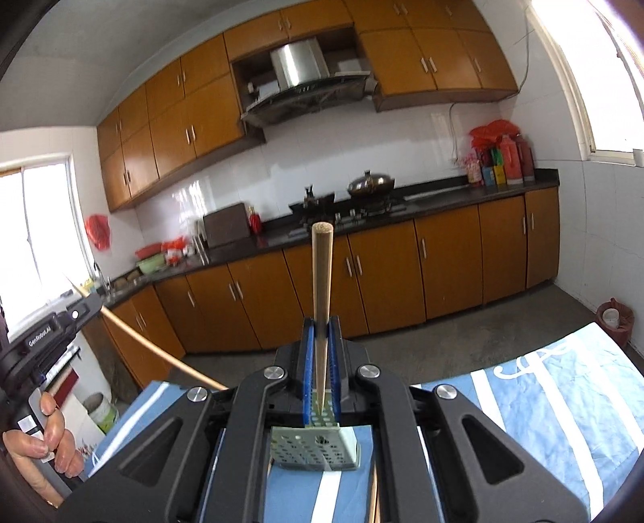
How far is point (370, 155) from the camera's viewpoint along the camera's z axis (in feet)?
5.659

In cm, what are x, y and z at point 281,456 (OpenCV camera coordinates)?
(-6.1, 29.1, 28.3)

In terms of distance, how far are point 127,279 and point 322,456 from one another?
2.399 m

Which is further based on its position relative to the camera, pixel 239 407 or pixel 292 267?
pixel 292 267

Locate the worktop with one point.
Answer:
(563, 402)

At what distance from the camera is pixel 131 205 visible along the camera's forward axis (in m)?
1.893

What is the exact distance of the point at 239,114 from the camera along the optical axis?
1378 mm

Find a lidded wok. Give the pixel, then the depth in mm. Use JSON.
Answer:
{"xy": [370, 183], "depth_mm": 1435}

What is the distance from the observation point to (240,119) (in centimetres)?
139.1

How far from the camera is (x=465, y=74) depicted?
1107 millimetres

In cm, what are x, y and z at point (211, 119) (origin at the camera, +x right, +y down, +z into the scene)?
(-76.9, -98.3, 139.8)

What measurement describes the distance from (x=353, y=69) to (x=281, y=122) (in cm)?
72.9

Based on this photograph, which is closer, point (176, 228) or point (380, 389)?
point (380, 389)

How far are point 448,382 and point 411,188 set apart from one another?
5.355 ft

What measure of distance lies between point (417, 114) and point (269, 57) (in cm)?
120.1

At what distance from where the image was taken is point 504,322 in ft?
4.039

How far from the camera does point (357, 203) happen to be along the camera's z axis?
1.573 m

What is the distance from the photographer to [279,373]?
0.078m

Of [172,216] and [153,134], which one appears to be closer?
[153,134]
